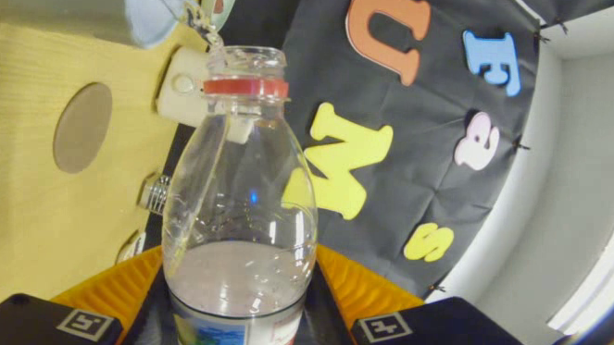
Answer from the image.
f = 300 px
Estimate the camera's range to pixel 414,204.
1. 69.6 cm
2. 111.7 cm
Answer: 2
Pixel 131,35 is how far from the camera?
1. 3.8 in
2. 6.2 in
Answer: 1
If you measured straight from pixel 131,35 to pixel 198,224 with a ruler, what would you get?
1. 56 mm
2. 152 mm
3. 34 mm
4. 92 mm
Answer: 4
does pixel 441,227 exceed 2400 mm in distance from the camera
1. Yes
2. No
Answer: 2
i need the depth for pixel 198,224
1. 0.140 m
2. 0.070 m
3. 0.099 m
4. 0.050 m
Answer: 3
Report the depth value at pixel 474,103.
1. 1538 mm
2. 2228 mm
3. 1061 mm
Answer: 3
